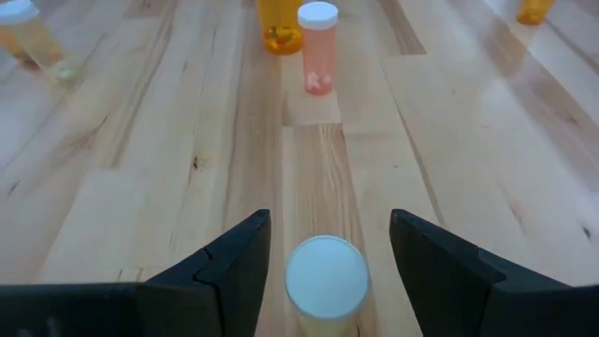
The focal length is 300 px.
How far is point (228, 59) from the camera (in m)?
0.276
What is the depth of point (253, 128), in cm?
22.1
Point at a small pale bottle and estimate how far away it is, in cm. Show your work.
Position in the image: (32, 40)
Edges: (26, 51), (49, 32)
Size in the image = √((49 − 26)² + (51 − 32)²) = 30 px
Physical size ≈ 2.5 cm
Depth = focal length × physical size / size in the image = 300 × 2.5 / 30 = 25.0 cm
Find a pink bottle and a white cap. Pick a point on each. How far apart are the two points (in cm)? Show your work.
Pink bottle: pixel (319, 68), depth ≈ 22.6 cm
White cap: pixel (314, 15), depth ≈ 19.6 cm
Offset across the image ≈ 2.5 cm
Depth offset = 22.6 − 19.6 = 3.0 cm
Distance = √(offset across the image² + depth offset²) = √(2.5² + 3.0²) = 3.9 cm
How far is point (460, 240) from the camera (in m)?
0.079
